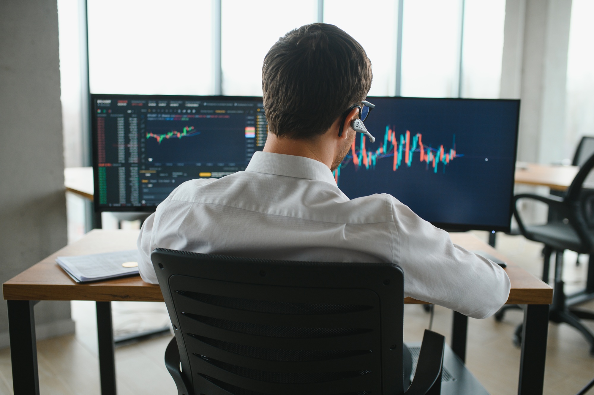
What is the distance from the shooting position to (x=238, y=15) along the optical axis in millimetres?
4121

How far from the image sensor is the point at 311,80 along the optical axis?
84cm

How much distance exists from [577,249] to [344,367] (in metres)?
2.01

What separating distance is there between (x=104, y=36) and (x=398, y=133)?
2952mm

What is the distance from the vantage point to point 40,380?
1.92m

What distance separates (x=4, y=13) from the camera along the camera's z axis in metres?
2.03

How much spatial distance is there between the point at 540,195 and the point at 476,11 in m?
3.71

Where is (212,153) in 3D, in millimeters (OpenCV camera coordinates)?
(-271, -142, 1471)

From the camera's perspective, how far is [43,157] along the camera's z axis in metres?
2.18

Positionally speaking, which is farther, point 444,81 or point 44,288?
point 444,81

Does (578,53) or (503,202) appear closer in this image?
(503,202)

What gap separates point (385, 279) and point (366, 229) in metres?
0.11

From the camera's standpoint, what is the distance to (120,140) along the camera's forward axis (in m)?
1.43

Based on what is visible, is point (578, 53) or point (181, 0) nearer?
point (181, 0)

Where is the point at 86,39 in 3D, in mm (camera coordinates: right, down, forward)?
(-1576, -1180, 3436)

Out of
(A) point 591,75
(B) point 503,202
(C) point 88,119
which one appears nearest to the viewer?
(B) point 503,202

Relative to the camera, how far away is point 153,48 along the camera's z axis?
12.4ft

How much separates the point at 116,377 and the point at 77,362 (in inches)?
10.6

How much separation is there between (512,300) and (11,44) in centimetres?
224

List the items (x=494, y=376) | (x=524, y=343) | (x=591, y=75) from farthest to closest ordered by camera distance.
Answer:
(x=591, y=75) → (x=494, y=376) → (x=524, y=343)

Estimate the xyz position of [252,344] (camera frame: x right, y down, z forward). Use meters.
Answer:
(-0.07, 0.23, 0.73)

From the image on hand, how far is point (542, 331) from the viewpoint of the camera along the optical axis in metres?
1.09

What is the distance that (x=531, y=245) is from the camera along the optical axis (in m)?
4.30
